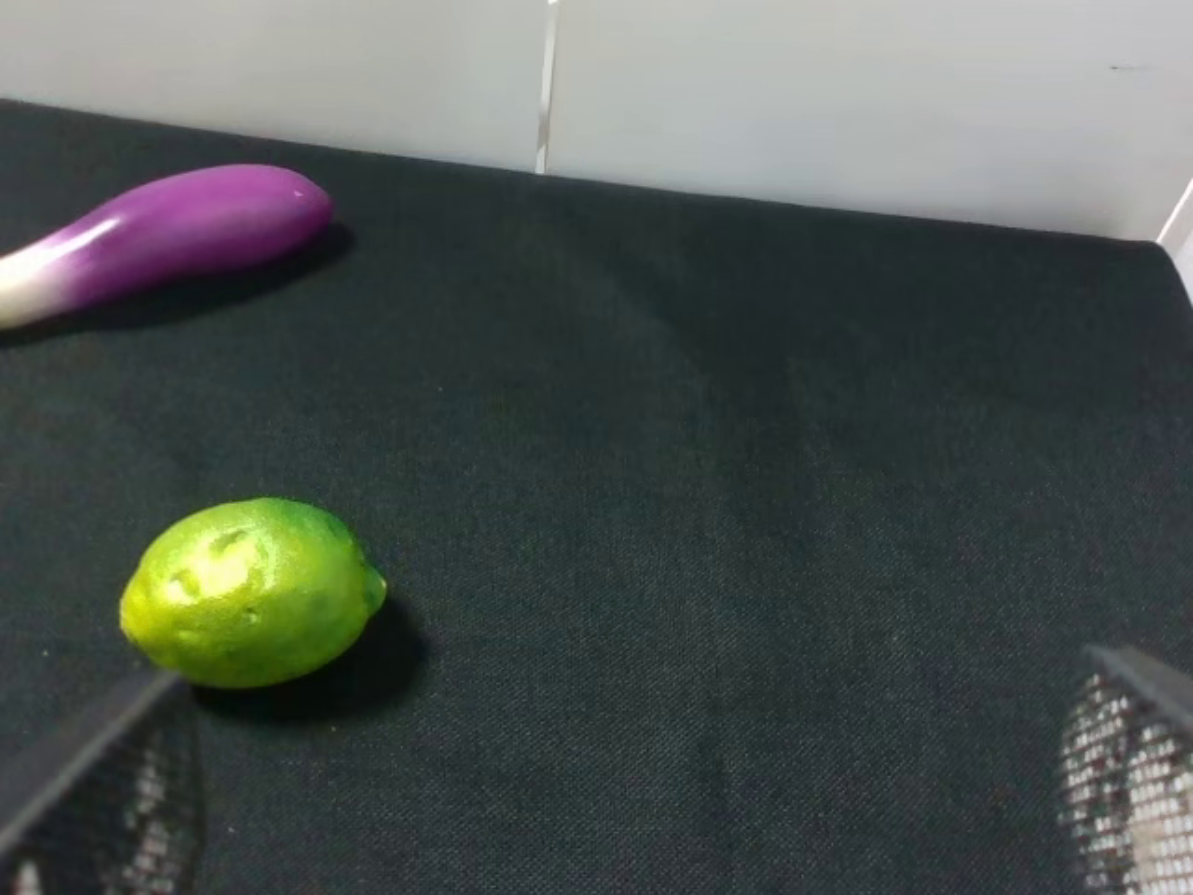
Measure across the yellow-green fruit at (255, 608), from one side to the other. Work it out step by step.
Real span: about 6.6 cm
Edge pixels: (192, 516), (299, 673)
Span in pixels = sqrt((299 - 192)^2 + (673 - 516)^2) = 190 px
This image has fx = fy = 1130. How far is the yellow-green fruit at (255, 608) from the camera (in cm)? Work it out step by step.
Depth = focal length * real span / span in pixels = 1130 * 6.6 / 190 = 39.3 cm
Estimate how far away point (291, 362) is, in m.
0.529
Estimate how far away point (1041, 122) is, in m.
0.649
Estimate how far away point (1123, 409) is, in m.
0.579
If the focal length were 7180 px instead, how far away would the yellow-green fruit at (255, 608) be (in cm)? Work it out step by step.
Depth = focal length * real span / span in pixels = 7180 * 6.6 / 190 = 249.4 cm
